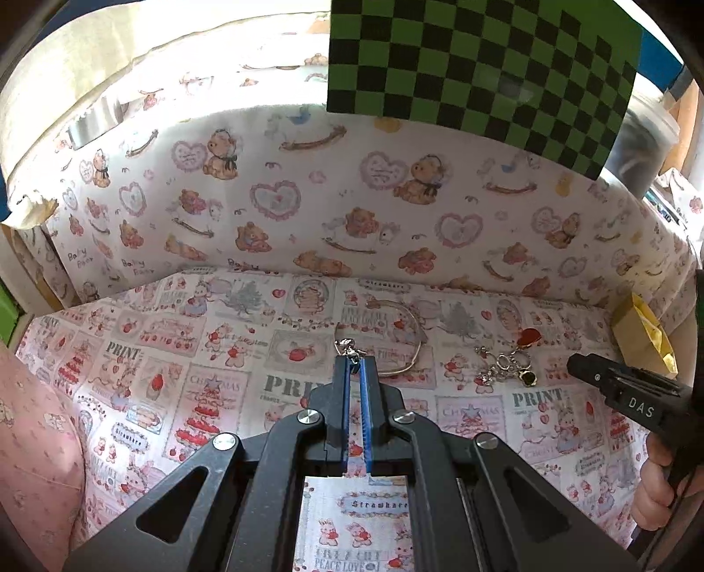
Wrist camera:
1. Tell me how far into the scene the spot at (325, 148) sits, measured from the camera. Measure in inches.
Around 5.7 in.
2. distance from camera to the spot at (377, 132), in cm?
Roughly 13.5 cm from the viewpoint.
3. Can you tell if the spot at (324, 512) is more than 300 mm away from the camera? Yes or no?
no
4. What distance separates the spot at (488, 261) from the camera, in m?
Estimated at 0.206 m.
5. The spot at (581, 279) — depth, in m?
That's 0.206 m.
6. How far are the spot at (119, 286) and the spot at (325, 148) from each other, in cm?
29.6 cm or so.
